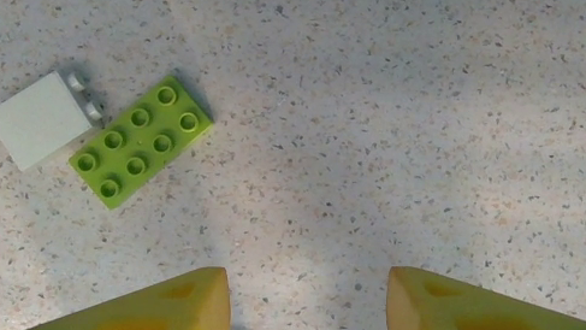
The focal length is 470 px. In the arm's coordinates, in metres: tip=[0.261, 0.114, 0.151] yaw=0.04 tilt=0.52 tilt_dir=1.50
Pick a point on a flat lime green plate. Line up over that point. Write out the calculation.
Flat lime green plate: pixel (141, 141)
Spot straight below the gripper: (289, 202)
Gap right in the picture ≈ -0.070 m
Gap up in the picture ≈ 0.031 m
Picture right, in the arm's axes = (cos(yaw), sin(yaw)) = (cos(0.04), sin(0.04)) = (0.999, 0.040)
Picture up, in the arm's axes = (-sin(yaw), cos(yaw)) = (-0.040, 0.999)
Move = gap right × picture right + gap up × picture up = -0.070 × (0.999, 0.040) + 0.031 × (-0.040, 0.999) = (-0.071, 0.028) m
Target = tip + move = (0.261, 0.114) + (-0.071, 0.028) = (0.190, 0.142) m
Length of the move = √((-0.071)² + 0.028²) = 0.076 m
Lined up before the move (within 0.02 m)? 0.076 ≥ 0.02, so no
